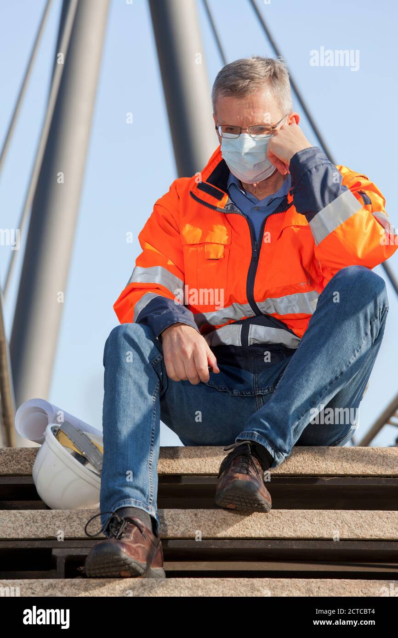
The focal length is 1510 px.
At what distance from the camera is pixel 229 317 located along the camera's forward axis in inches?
194

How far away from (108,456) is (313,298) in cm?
125

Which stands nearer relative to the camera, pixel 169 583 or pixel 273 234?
pixel 169 583

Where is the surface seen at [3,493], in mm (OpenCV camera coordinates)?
(-624, 558, 4816)

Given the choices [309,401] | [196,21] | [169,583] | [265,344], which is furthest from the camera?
[196,21]

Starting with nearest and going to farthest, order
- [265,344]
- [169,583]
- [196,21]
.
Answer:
1. [169,583]
2. [265,344]
3. [196,21]

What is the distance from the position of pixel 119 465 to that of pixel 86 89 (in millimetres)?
8651

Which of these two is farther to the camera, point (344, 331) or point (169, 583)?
point (344, 331)

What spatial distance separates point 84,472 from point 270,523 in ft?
2.10

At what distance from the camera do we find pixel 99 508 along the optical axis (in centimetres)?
439

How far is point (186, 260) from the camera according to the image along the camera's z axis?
5.03m

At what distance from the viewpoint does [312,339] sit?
405 centimetres

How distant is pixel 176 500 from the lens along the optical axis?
183 inches

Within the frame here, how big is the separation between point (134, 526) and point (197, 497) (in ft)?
3.68

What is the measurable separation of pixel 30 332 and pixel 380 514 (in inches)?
284

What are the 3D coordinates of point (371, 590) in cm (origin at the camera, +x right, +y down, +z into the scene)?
(37, 59, 328)

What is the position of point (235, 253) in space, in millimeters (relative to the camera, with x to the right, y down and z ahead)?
(123, -218, 5016)

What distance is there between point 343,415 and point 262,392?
0.28 m

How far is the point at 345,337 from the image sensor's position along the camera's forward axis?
4.04 meters

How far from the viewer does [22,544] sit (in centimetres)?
404

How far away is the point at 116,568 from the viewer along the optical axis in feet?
10.9

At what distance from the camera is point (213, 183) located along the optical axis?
5367 mm

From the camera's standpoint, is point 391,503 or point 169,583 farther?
point 391,503
